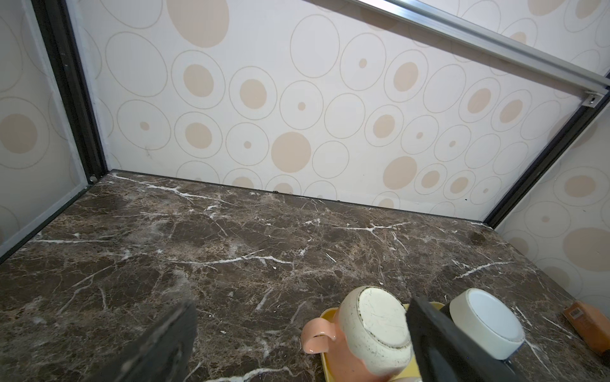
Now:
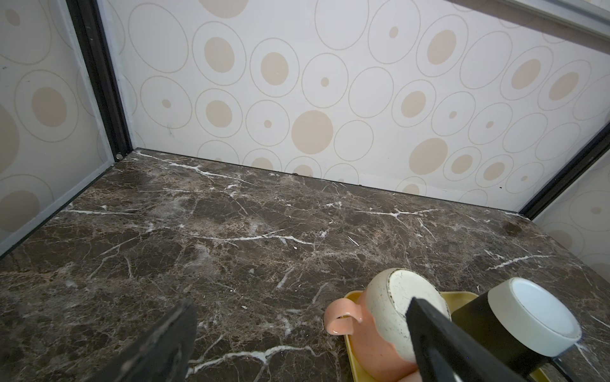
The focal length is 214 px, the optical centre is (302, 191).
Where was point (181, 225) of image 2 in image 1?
[159, 251]
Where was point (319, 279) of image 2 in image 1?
[297, 298]
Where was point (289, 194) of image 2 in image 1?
[269, 213]
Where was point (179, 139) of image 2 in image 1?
[157, 160]
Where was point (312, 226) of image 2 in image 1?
[291, 245]
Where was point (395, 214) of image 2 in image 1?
[370, 229]
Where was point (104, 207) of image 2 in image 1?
[76, 235]
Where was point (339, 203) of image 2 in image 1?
[318, 220]
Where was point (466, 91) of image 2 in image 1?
[429, 115]
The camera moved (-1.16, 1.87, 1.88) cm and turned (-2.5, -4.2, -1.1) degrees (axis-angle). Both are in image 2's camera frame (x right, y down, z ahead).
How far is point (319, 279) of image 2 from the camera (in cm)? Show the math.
In image 1: (297, 298)
Lens distortion: small, but non-square pixels can throw off triangulation
Depth by eye ≈ 32.9 cm
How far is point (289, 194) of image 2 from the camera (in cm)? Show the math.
In image 1: (269, 213)
Lens distortion: small
Corrected for the turn = (269, 213) rotated by (2.5, 4.2, 1.1) degrees = (285, 203)
Shift in y = 203 - 194 = 9 px, too small to triangulate
Depth by eye ≈ 47.7 cm
